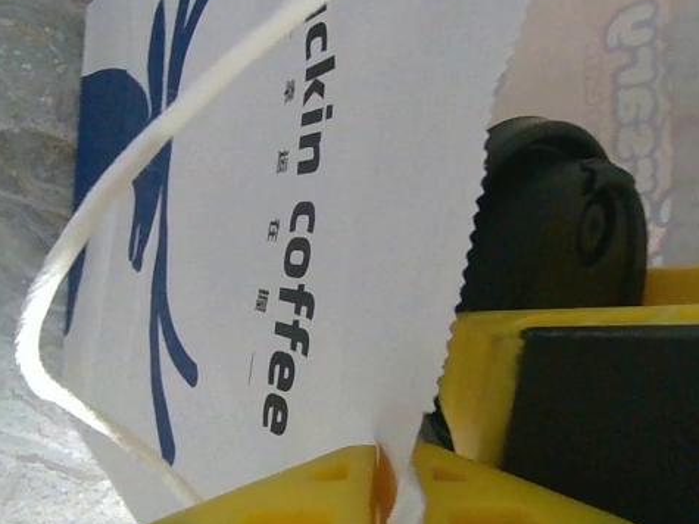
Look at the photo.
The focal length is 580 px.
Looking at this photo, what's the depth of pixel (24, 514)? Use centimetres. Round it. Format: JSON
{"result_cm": 32}
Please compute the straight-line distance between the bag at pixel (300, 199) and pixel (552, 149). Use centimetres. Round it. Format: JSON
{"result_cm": 6}
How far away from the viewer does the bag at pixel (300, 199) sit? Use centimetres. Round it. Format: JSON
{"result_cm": 13}
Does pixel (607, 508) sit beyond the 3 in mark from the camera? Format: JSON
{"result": false}
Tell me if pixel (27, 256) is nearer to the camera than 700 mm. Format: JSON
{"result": true}
